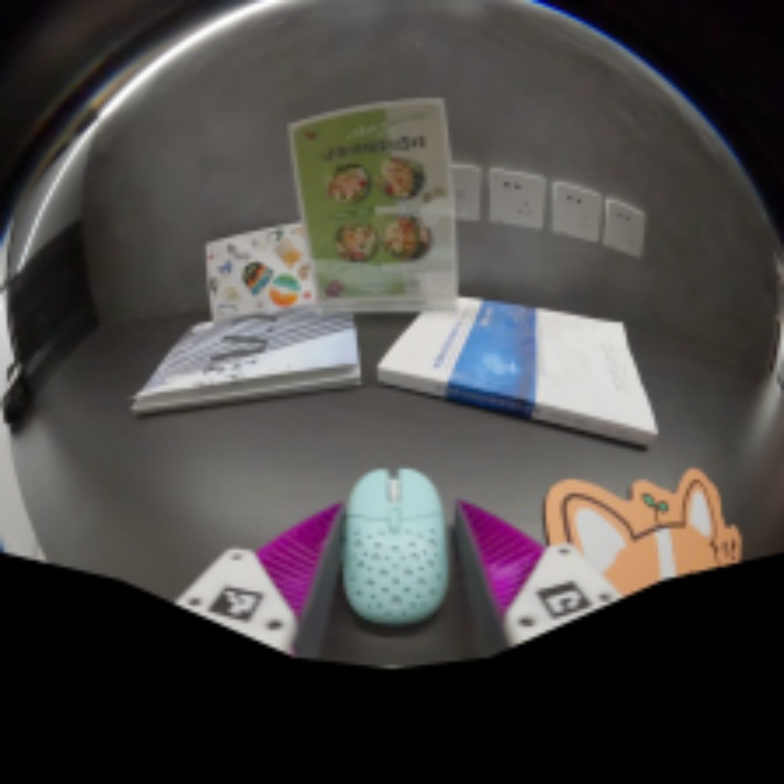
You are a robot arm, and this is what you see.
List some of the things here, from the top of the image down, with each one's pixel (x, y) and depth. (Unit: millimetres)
white power outlet: [467, 180]; 364 mm
white power outlet: [516, 197]; 366 mm
green menu sign: [376, 197]; 342 mm
white power outlet: [575, 211]; 354 mm
striped notebook: [288, 351]; 360 mm
white and blue book: [526, 362]; 305 mm

